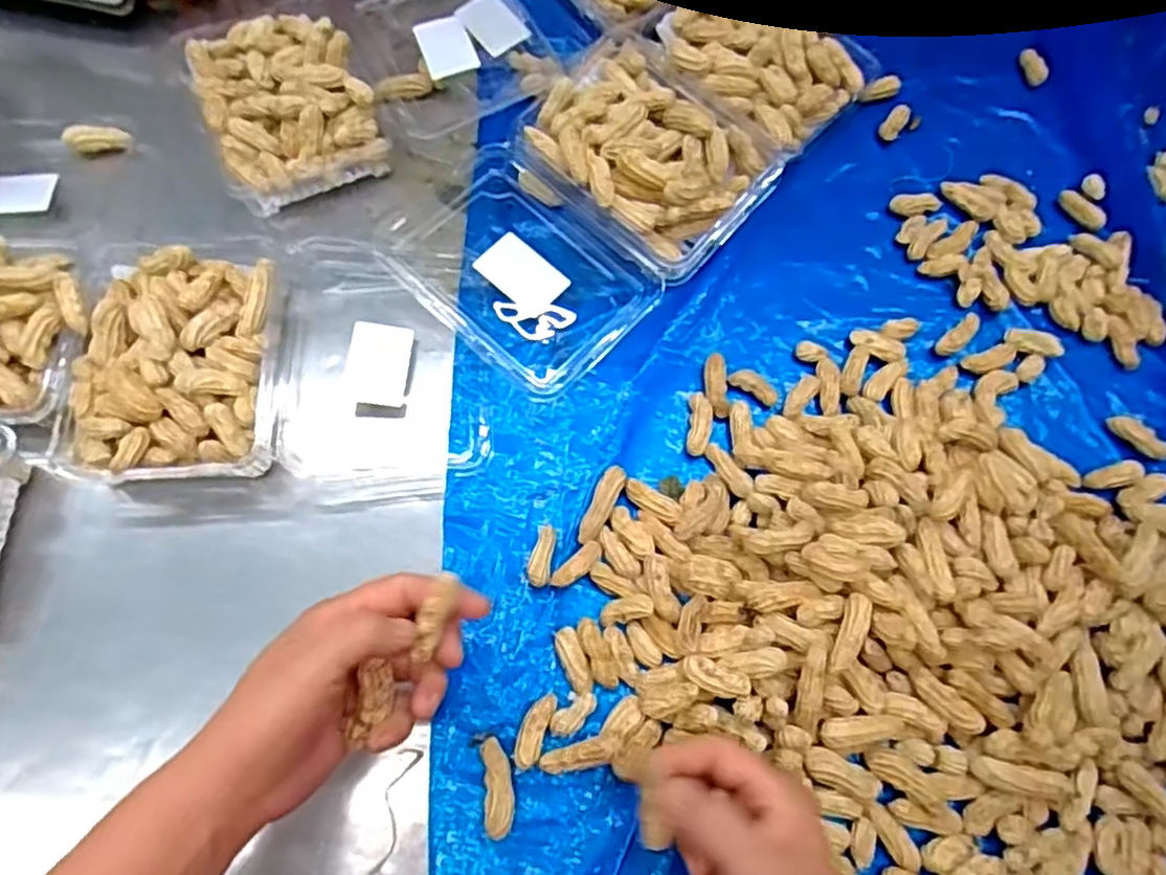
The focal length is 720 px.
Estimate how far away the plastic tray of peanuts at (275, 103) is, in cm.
54.0
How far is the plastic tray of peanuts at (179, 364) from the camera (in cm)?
45.9
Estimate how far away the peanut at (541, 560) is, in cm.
44.2
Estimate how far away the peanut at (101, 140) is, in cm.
54.0
